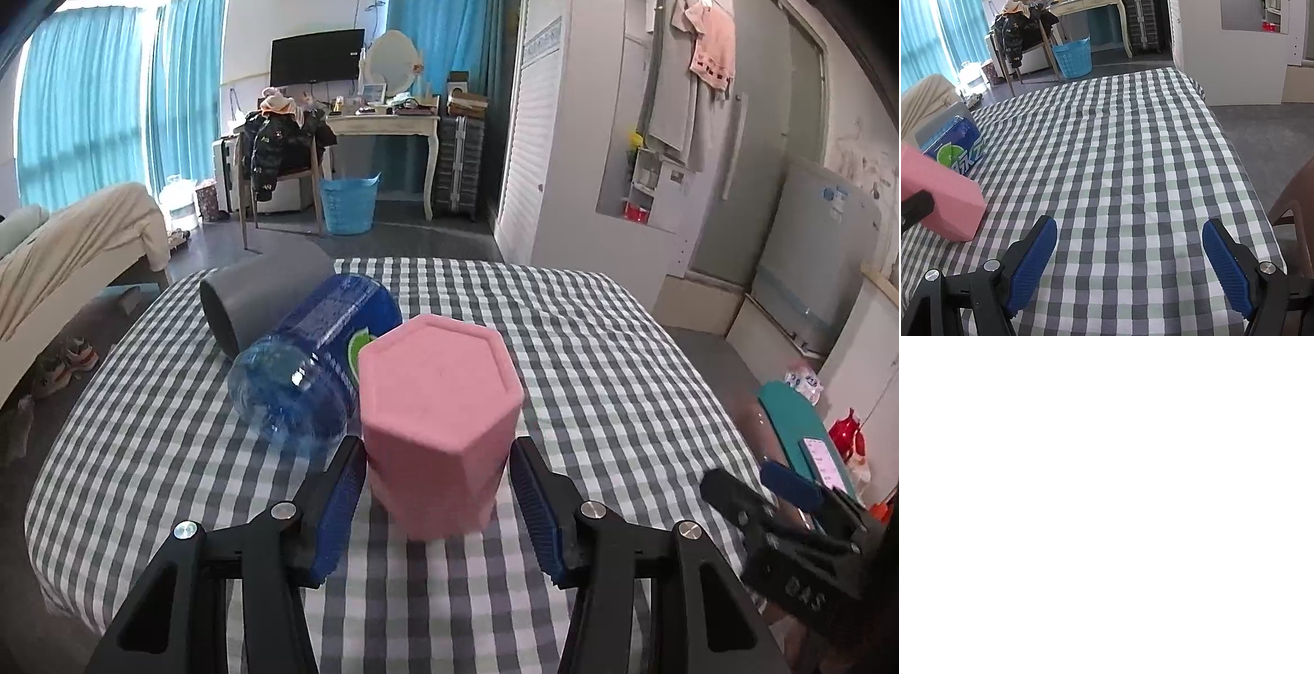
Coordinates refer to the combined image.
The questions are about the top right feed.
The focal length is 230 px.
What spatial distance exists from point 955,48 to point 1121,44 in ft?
8.624

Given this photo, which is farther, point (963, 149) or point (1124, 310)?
point (963, 149)

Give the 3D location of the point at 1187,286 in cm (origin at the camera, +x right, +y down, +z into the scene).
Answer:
(4.7, 7.4, 12.3)

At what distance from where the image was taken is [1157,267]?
5.43 inches

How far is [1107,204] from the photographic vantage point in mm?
186

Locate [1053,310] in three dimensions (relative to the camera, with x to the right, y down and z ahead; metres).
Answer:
(-0.038, 0.094, 0.129)

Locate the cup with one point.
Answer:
(933, 191)

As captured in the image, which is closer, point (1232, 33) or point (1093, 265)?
point (1093, 265)

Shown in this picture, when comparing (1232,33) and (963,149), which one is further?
(1232,33)

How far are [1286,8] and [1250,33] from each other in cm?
29.0

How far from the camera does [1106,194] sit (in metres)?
0.194

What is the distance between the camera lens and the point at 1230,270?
73 mm

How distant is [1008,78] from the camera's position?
1.831 metres

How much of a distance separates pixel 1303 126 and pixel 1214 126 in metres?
1.150

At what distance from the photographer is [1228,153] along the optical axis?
19.6 cm

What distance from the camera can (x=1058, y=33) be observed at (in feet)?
7.020

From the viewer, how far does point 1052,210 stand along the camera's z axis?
0.193m

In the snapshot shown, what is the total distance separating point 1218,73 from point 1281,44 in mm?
418
